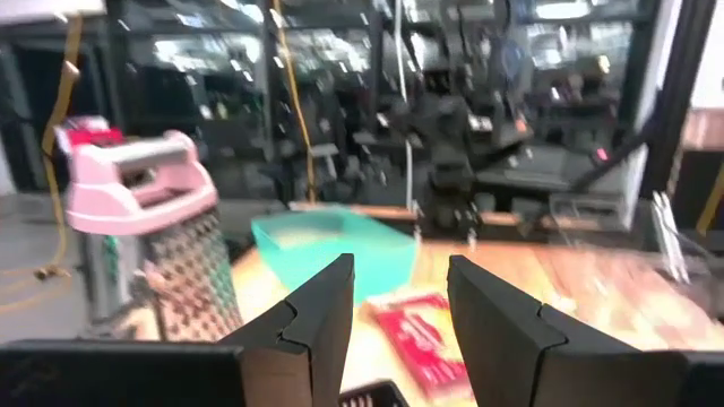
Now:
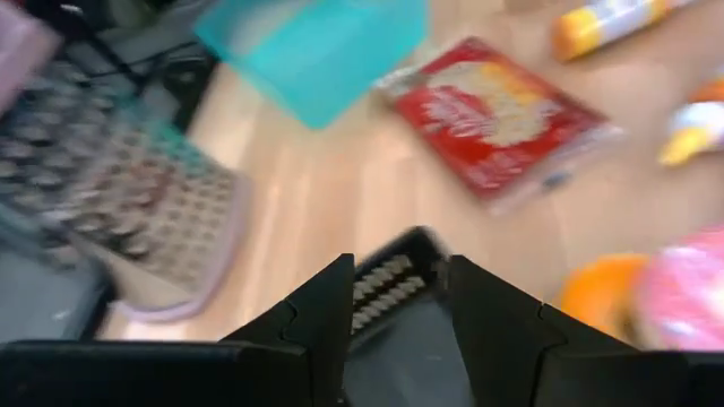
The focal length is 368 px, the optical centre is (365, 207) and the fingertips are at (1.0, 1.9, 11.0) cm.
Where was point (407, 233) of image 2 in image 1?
[379, 381]
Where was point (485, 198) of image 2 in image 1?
[430, 390]
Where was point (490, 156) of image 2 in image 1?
[438, 364]
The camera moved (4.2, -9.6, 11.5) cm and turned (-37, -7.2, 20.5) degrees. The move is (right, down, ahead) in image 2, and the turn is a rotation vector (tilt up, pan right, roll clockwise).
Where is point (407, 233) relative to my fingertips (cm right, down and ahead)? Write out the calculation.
Same point in image 1: (379, 381)
Lens distortion: small
Corrected for the turn = (379, 381) rotated by (37, 7.2, -20.5) degrees = (439, 113)
Shift in y = 113 - 233 = -120 px
Pixels from centre = 113 - 207 = -94 px
Depth = (focal length · move down - pixels from centre · move ahead) / shift = (368 · (-9.6) - (-94) · 11.5) / (-120) = (-3532.8 - (-1081)) / (-120) = -2451.8 / (-120) = 20.4 cm
Right of the camera = (x - centre x) · depth / focal length = (407 - 365) · 20.4 / 368 = 2.3 cm
Down from the camera = (y - centre y) · depth / focal length = (233 - 207) · 20.4 / 368 = 1.4 cm
Offset = (right, down, depth) - fingertips = (2.3, 1.4, 20.4) - (1.0, 1.9, 11.0) = (1.3, -0.5, 9.4) cm
Between the fingers? no
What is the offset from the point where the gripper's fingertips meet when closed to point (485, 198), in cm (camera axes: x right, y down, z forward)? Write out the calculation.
Same point in image 1: (430, 390)
Lens distortion: small
Corrected for the turn = (430, 390) rotated by (37, 7.2, -20.5) degrees = (489, 103)
Shift in y = 103 - 198 = -95 px
Pixels from centre = 103 - 207 = -104 px
Depth = (focal length · move down - pixels from centre · move ahead) / shift = (368 · (-9.6) - (-104) · 11.5) / (-95) = (-3532.8 - (-1196)) / (-95) = -2336.8 / (-95) = 24.6 cm
Right of the camera = (x - centre x) · depth / focal length = (485 - 365) · 24.6 / 368 = 8.0 cm
Down from the camera = (y - centre y) · depth / focal length = (198 - 207) · 24.6 / 368 = -0.6 cm
Offset = (right, down, depth) - fingertips = (8.0, -0.6, 24.6) - (1.0, 1.9, 11.0) = (7.0, -2.5, 13.6) cm
Between the fingers? no
